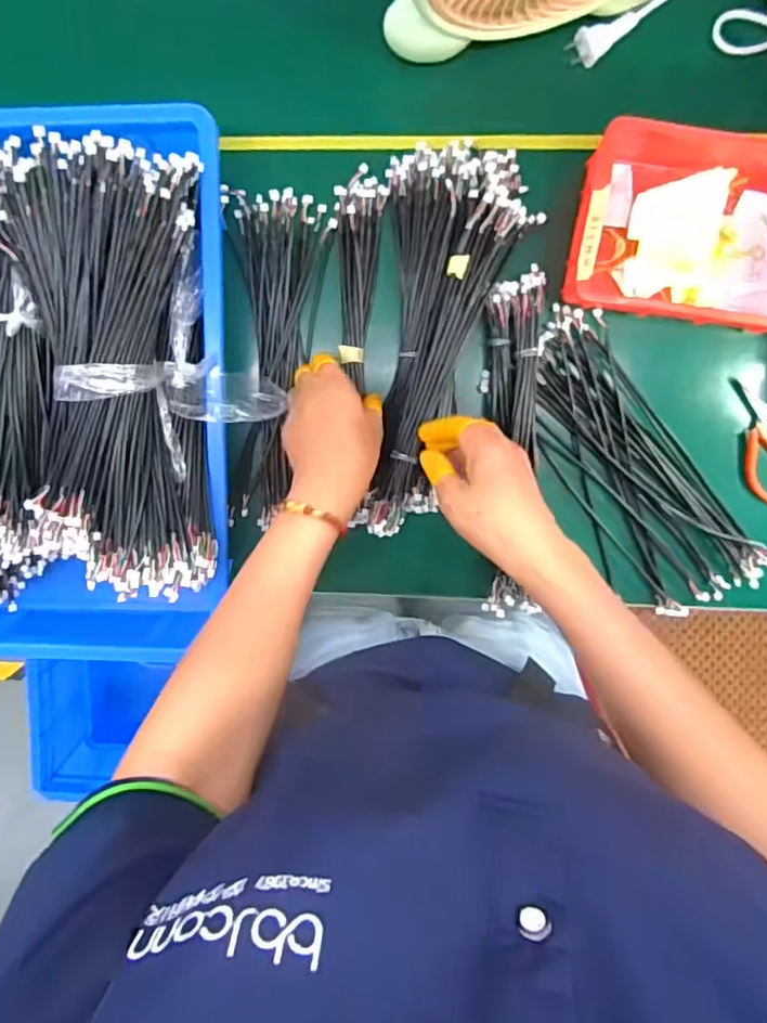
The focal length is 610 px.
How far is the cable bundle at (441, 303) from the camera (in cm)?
50.5
